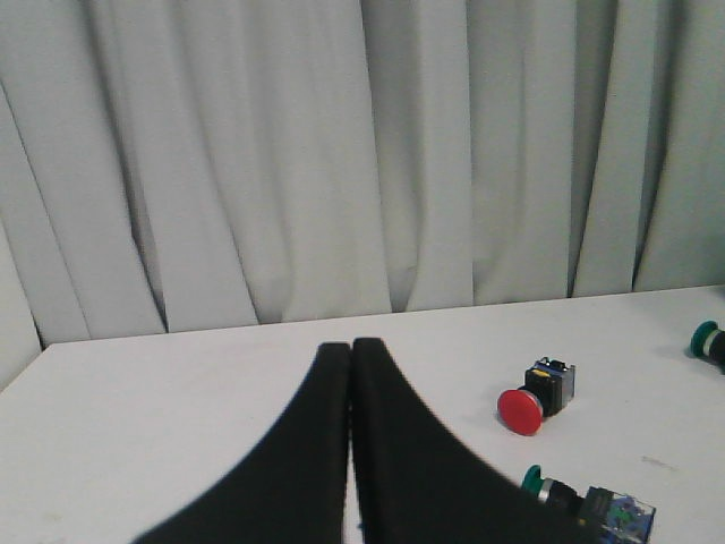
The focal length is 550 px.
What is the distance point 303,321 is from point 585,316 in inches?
13.59

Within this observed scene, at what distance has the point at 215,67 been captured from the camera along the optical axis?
0.580m

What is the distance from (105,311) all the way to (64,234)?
0.104m

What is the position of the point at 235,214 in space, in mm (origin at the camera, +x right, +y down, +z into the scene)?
(-147, -38, 637)

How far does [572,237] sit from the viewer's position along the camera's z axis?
67.7 centimetres

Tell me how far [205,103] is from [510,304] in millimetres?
438

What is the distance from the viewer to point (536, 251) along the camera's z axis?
67.4 centimetres

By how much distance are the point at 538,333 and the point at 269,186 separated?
35.3 cm

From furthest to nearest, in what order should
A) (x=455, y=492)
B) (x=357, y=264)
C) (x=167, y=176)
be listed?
1. (x=357, y=264)
2. (x=167, y=176)
3. (x=455, y=492)

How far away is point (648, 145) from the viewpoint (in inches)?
25.01

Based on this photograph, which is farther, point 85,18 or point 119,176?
point 119,176

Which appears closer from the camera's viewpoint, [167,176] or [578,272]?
[167,176]

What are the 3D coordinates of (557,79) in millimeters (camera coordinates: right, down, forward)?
(208, -179, 596)

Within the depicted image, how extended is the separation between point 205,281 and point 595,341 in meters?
0.451

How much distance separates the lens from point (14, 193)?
0.608 metres

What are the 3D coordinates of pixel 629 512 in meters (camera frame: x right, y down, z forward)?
(0.160, 0.159, 0.335)

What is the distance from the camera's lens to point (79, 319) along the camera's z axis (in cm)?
67.2

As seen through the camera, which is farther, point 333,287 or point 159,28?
point 333,287

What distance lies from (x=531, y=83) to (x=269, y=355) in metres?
0.417

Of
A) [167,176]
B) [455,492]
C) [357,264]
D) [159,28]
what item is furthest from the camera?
[357,264]

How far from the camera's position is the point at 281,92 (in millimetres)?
590

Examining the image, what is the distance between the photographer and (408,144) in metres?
0.618

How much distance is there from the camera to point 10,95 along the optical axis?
0.569 m
